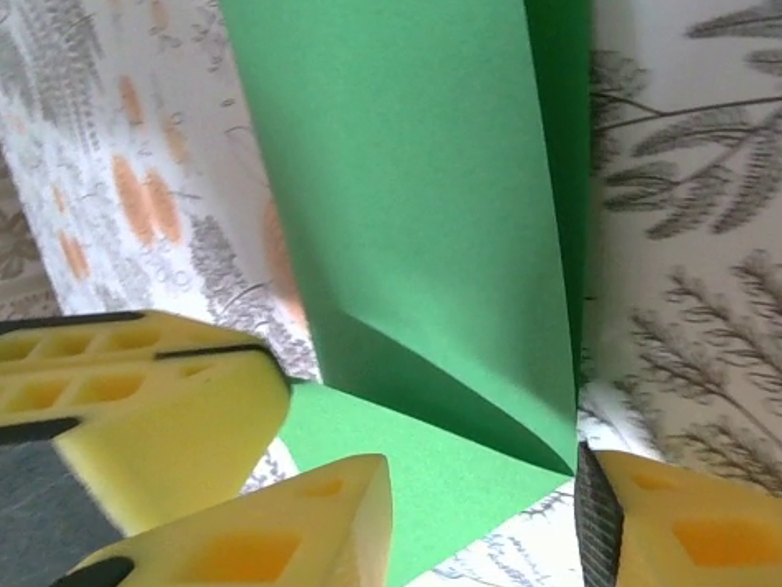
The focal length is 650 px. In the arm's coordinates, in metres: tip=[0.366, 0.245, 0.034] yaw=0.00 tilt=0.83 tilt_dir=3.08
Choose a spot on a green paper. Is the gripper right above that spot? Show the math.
Green paper: at (406, 17)
Spot straight below the gripper: (568, 424)
Gap right in the picture ≈ -0.032 m
Gap up in the picture ≈ 0.062 m
Picture right, in the arm's axes = (cos(yaw), sin(yaw)) = (cos(0.00), sin(0.00)) = (1.000, 0.000)
Picture up, in the arm's axes = (-sin(yaw), cos(yaw)) = (0.000, 1.000)
Move = gap right × picture right + gap up × picture up = -0.032 × (1.000, 0.000) + 0.062 × (0.000, 1.000) = (-0.032, 0.062) m
New position = tip + move = (0.366, 0.245) + (-0.032, 0.062) = (0.334, 0.307) m
Distance to move = √((-0.032)² + 0.062²) = 0.070 m
Lined up (within 0.02 m)? 0.070 ≥ 0.02, so no
